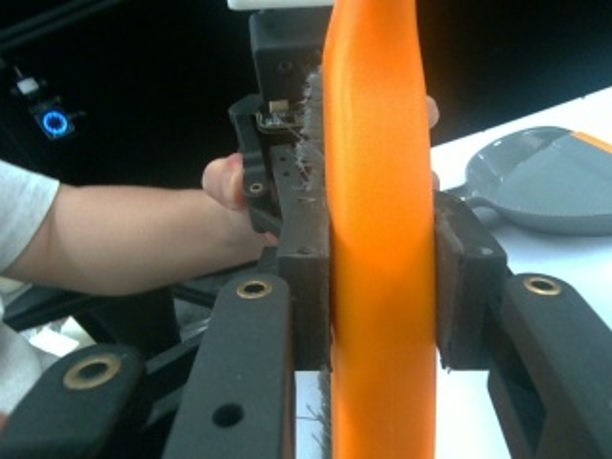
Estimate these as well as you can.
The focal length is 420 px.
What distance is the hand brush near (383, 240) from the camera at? Approximately 8.2 cm
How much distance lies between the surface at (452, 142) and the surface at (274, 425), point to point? Approximately 49.4 cm
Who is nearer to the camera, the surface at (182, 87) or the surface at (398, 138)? The surface at (398, 138)
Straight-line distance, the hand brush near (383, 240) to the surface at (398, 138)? Approximately 2.0 cm
